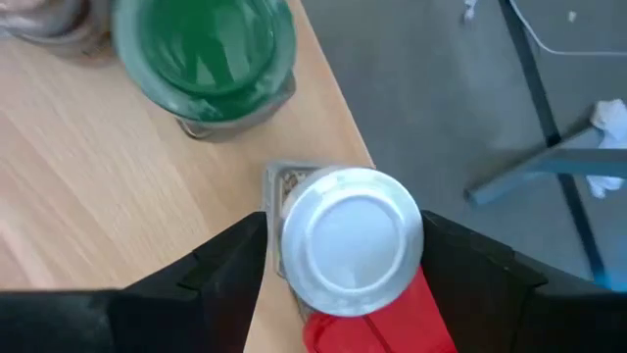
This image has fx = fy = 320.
1. Which of the green-lidded jar or the white-capped bottle at pixel column 350, row 240 leaves more empty space between itself and the bottom of the image?
A: the green-lidded jar B: the white-capped bottle
A
2. If I'm looking into the lens and want the green-lidded jar moved next to the white-capped bottle at pixel column 350, row 240, do I move it to my left or right?
A: left B: right
A
3. With image rows numbered from the top starting at zero, is the row number of the green-lidded jar larger than that of the white-capped bottle at pixel column 350, row 240?
A: yes B: no
B
4. If the green-lidded jar is dragged toward the white-capped bottle at pixel column 350, row 240, which side of the green-lidded jar leads, right or left?
A: left B: right
B
